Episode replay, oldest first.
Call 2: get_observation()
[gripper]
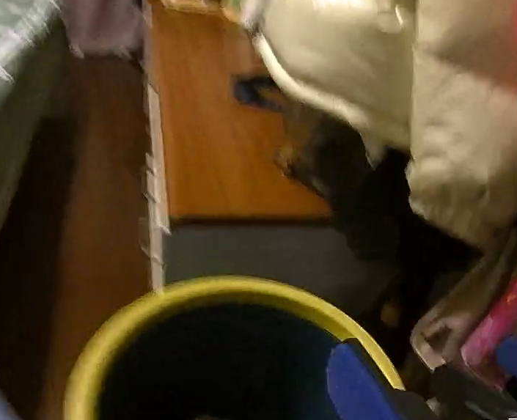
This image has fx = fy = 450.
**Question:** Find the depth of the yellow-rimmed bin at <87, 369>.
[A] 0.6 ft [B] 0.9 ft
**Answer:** B

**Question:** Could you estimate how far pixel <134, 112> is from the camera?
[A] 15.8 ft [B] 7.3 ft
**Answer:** B

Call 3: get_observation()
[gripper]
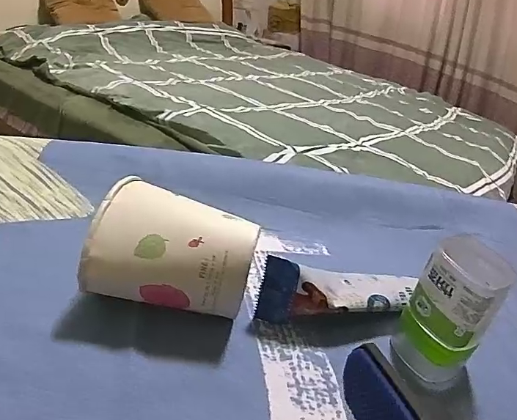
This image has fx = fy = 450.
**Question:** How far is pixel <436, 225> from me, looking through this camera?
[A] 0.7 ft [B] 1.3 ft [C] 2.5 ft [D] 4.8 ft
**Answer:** B

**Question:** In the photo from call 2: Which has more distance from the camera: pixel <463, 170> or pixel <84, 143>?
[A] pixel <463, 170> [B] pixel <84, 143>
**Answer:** B

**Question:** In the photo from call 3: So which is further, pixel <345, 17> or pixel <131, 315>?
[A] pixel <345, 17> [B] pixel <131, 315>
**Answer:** A

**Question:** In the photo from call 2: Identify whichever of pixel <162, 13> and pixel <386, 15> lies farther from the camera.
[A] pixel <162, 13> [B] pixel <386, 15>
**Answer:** A

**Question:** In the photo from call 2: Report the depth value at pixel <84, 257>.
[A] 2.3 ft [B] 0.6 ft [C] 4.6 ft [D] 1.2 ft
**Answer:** C

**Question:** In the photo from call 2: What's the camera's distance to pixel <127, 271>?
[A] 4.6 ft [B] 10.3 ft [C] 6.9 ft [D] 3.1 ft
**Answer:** A

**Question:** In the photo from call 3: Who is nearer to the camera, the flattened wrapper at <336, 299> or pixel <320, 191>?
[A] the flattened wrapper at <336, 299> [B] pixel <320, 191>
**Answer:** A

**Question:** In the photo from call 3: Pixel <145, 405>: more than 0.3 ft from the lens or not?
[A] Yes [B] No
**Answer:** A

